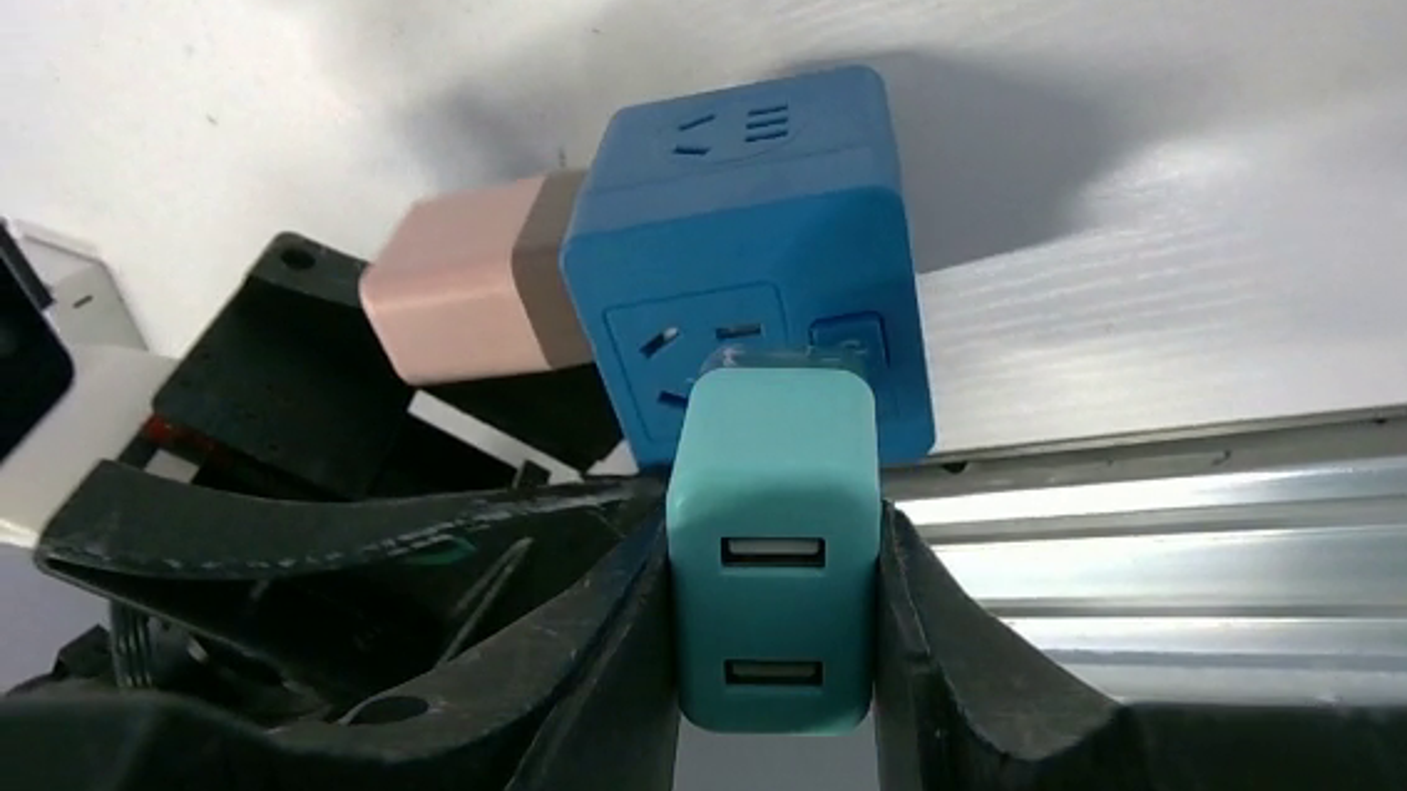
Query: How far does the teal plug at [774, 580] extend at its longest? I need it in millimeters. Just the number.
Result: 50
Query: What is the distance between the camera and the blue socket cube at [747, 257]? I need it in millimeters. Just the number.
Result: 159
Query: Check whether the width of the teal plug at [774, 580] is under 11 mm. Reply YES or NO.
Result: NO.
Query: What's the z-distance of the teal plug at [774, 580] from the camera? I need it in millimeters. Just the number.
Result: 124
